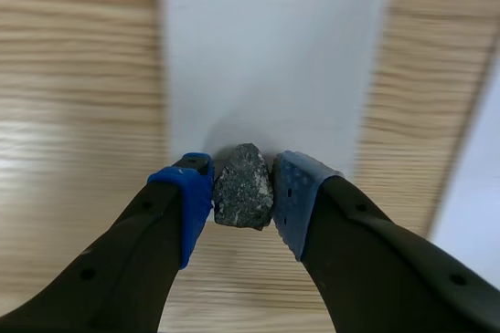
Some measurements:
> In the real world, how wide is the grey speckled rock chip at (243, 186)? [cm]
2.1 cm
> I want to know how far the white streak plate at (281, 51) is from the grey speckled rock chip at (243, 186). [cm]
4.8 cm
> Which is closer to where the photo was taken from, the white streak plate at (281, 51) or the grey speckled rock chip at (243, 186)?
the white streak plate
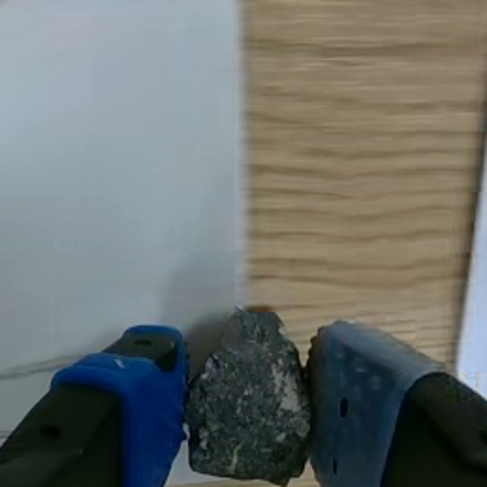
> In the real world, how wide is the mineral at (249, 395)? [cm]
2.1 cm
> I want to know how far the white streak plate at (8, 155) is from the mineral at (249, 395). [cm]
5.5 cm
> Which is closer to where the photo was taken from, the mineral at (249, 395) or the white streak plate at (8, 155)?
the white streak plate
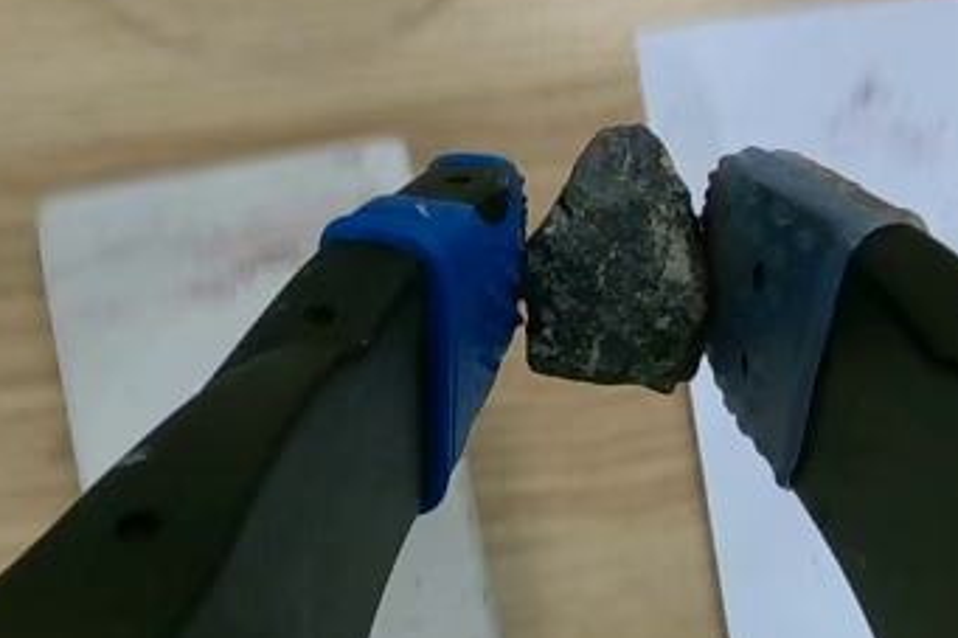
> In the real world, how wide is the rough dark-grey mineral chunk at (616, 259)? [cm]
2.1 cm
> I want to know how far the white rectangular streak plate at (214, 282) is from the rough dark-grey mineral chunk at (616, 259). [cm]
7.7 cm
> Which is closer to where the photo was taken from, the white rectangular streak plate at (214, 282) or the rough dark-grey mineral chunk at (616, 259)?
the rough dark-grey mineral chunk
